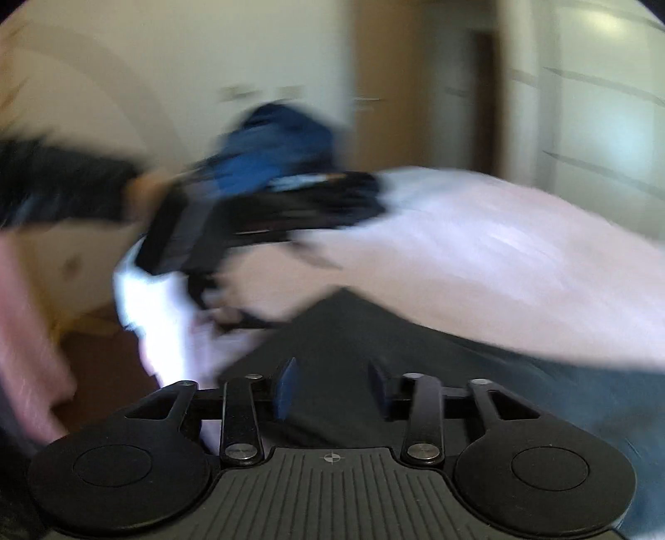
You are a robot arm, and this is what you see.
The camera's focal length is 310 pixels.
Prompt: What's the camera-distance offset of pixel <550, 136> beyond pixel <112, 128>?
Response: 368 millimetres

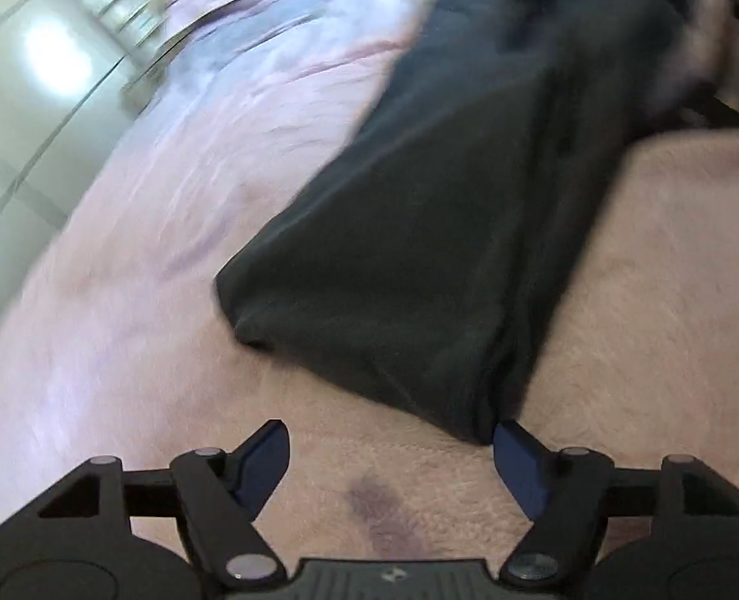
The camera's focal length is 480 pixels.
Prompt: What's the camera-distance offset of pixel <323, 28> beyond pixel <225, 141>?
Response: 92 millimetres

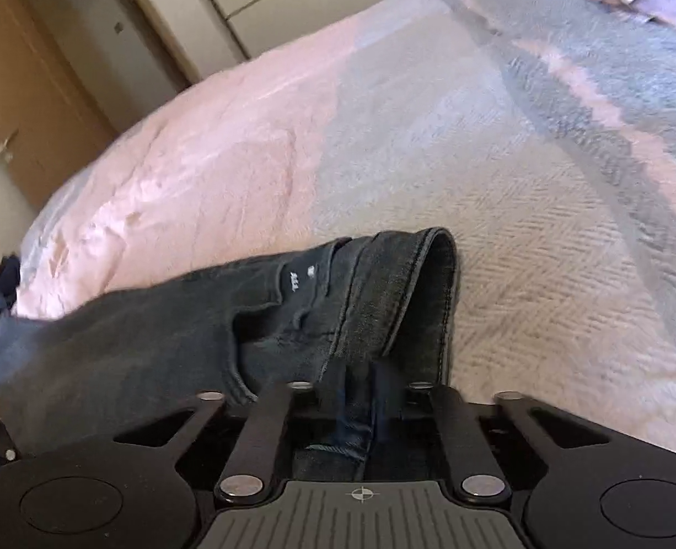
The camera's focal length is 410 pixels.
Prompt: What's the camera-distance offset of pixel <117, 228> beyond pixel <257, 205>?
Response: 184 millimetres

